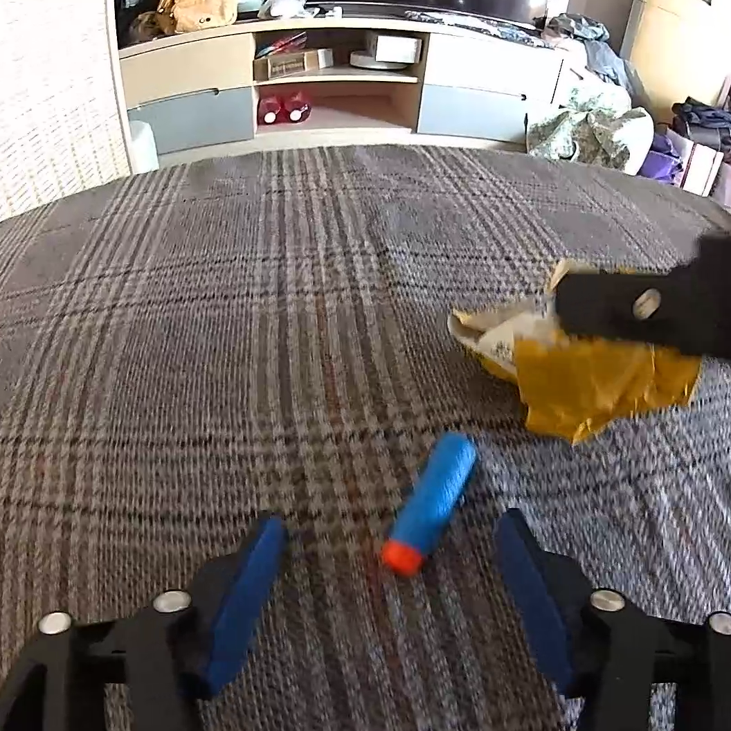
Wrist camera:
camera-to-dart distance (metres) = 0.121
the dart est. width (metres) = 0.014
